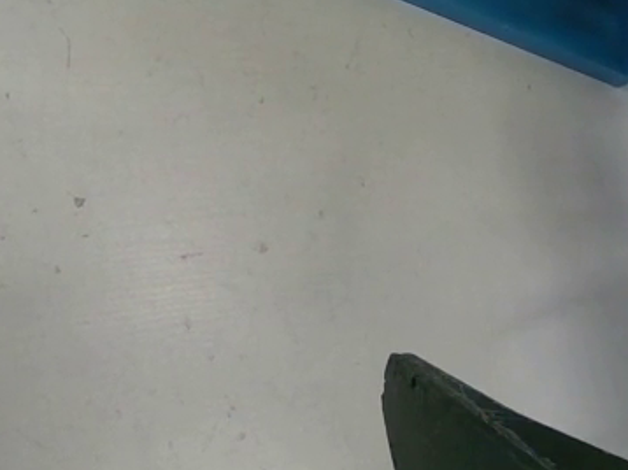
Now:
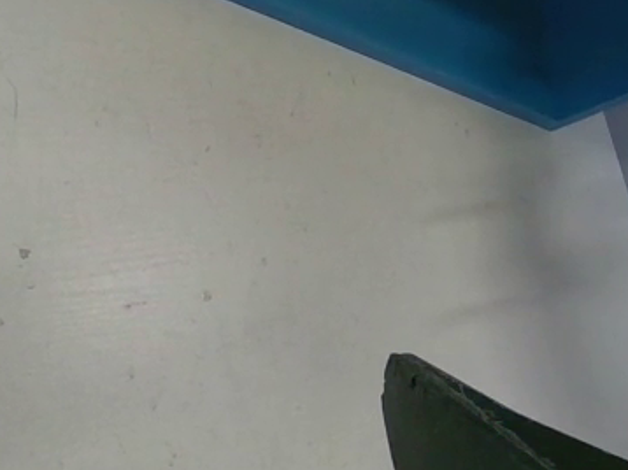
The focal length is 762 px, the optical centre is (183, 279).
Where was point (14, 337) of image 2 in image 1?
[71, 285]
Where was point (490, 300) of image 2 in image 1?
[555, 260]
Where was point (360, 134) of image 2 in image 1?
[418, 87]
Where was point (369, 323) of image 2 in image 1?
[429, 278]
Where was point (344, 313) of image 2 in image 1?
[404, 268]
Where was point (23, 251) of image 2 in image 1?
[78, 200]
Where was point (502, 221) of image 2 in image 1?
[567, 179]
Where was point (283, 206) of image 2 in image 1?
[339, 159]
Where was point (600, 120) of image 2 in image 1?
out of view
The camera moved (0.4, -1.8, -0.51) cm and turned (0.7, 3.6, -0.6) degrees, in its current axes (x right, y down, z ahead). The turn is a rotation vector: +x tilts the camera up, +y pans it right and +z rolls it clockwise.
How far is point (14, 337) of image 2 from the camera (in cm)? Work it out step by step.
In image 1: (71, 285)
Lens distortion: small
Without the rotation = (71, 285) rotated by (-0.7, -3.6, 0.6) degrees = (21, 293)
Shift in y = 293 - 337 = -44 px
Pixels from centre = 293 - 279 = 14 px
Depth = (focal length * move down - pixels from centre * move ahead) / shift = (762 * (-1.8) - 14 * (-0.51)) / (-44) = (-1371.6 - (-7.14)) / (-44) = -1364.46 / (-44) = 31.0 cm
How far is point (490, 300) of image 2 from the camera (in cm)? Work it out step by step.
In image 1: (555, 260)
Lens distortion: small
Without the rotation = (555, 260) rotated by (-0.7, -3.6, 0.6) degrees = (497, 273)
Shift in y = 273 - 300 = -27 px
Pixels from centre = 273 - 279 = -6 px
Depth = (focal length * move down - pixels from centre * move ahead) / shift = (762 * (-1.8) - (-6) * (-0.51)) / (-27) = (-1371.6 - 3.06) / (-27) = -1374.66 / (-27) = 50.9 cm
